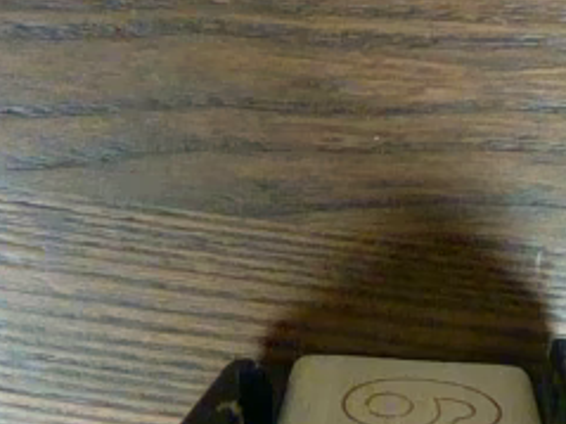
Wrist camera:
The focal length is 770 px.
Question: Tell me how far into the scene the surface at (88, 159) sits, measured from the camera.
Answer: Approximately 3.9 inches.

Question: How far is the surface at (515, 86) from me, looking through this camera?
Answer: Approximately 3.5 inches.

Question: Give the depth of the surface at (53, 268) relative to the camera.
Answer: Approximately 4.1 inches.

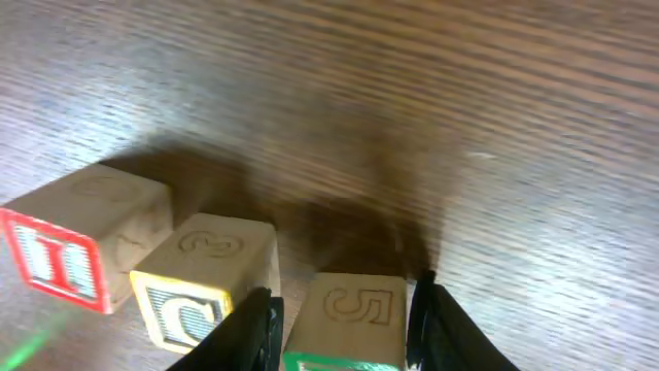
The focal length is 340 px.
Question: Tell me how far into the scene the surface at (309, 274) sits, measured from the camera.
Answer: Approximately 4.5 inches.

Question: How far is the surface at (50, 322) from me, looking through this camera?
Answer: Approximately 6.8 inches.

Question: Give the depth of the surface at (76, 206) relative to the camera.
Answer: Approximately 3.7 inches.

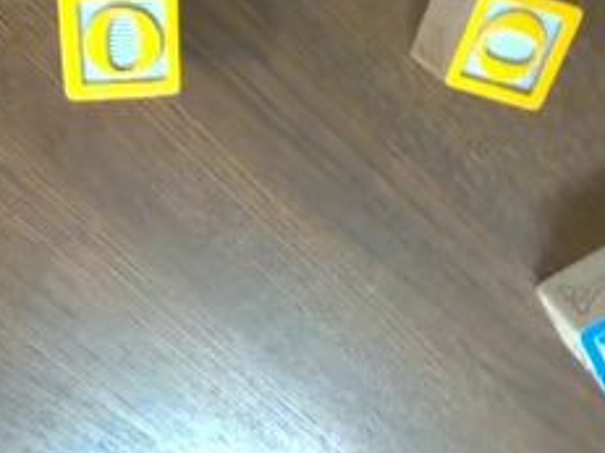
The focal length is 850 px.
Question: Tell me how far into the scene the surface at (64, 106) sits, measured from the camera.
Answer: Approximately 9.7 inches.

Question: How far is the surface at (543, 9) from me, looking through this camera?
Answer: Approximately 9.2 inches.

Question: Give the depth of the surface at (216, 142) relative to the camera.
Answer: Approximately 10.3 inches.

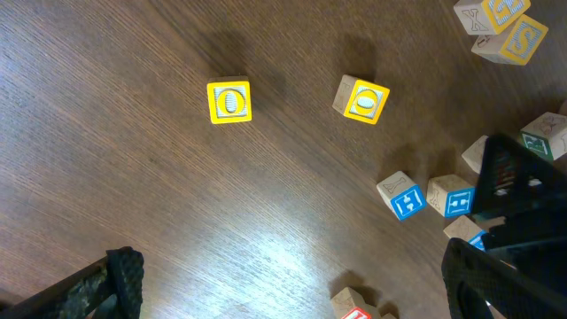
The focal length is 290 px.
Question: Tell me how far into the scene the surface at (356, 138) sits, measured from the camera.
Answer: Approximately 10.7 inches.

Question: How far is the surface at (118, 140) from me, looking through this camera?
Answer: Approximately 9.4 inches.

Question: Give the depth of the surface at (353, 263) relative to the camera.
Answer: Approximately 13.2 inches.

